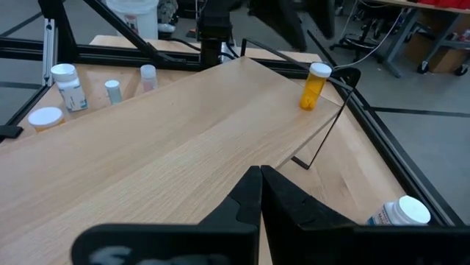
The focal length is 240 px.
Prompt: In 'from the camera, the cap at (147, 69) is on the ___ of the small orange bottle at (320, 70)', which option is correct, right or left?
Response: left

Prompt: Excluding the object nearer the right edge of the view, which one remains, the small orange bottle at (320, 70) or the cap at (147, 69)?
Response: the cap

